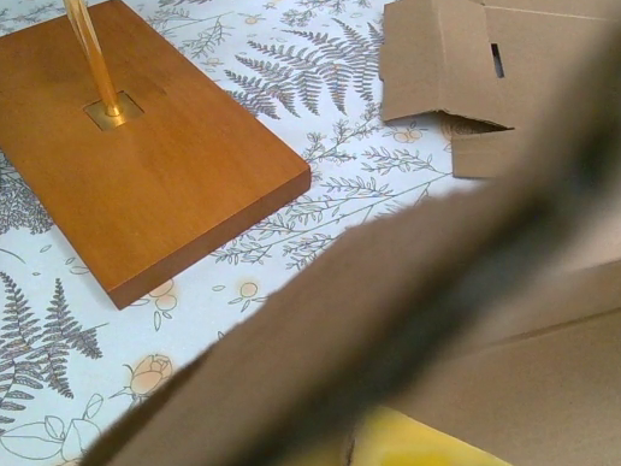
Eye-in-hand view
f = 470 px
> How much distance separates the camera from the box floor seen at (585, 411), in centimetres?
about 20.1 centimetres
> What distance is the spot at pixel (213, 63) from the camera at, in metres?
about 0.337 metres
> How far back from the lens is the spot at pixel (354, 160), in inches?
about 11.2 inches
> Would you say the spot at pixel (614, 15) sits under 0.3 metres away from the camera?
no
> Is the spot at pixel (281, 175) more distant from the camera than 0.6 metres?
no
